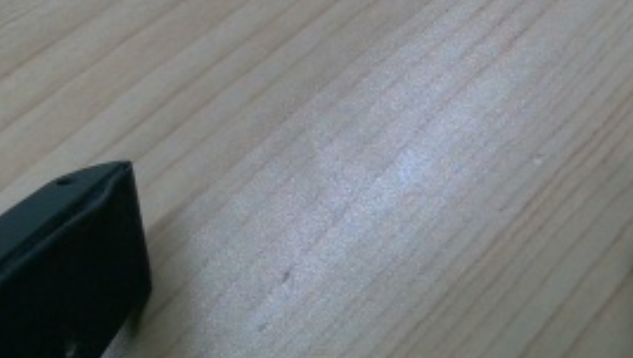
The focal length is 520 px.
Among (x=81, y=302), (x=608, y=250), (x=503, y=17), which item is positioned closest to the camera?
(x=81, y=302)

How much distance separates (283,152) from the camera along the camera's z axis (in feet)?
0.354

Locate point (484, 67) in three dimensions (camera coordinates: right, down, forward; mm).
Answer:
(38, -25, 112)

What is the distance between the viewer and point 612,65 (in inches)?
4.34

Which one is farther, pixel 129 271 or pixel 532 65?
pixel 532 65

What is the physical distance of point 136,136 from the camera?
112 millimetres

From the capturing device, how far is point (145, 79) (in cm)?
11.7

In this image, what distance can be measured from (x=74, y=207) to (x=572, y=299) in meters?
0.085

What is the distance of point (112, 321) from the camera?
0.260 ft

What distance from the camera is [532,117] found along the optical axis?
0.107 meters

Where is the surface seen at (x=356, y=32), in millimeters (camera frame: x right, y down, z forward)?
(10, -34, 119)

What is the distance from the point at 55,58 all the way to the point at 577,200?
4.60 inches

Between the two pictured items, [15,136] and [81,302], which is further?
[15,136]

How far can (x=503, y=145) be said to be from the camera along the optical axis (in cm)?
10.5

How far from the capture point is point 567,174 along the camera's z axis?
0.101 m

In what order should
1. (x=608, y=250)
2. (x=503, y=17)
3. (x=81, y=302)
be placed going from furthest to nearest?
(x=503, y=17)
(x=608, y=250)
(x=81, y=302)

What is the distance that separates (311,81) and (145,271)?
0.052 m

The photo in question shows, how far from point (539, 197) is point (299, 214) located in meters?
0.048

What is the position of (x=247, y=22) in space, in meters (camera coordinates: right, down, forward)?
(-0.015, -0.036, 0.122)

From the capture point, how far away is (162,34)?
0.122m

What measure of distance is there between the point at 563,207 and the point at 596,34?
45 mm

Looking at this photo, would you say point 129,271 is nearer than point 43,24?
Yes
